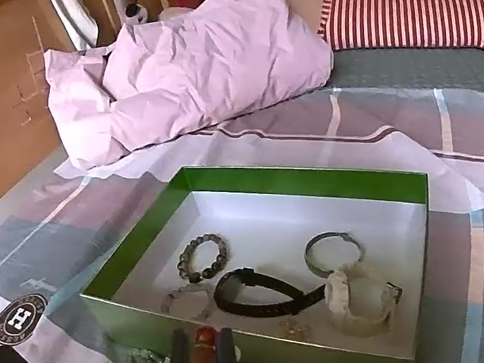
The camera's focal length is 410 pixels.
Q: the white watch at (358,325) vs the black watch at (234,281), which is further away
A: The black watch
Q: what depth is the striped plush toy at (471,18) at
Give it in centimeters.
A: 69.5 cm
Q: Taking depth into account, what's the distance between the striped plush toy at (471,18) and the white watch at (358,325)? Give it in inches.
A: 34.5 in
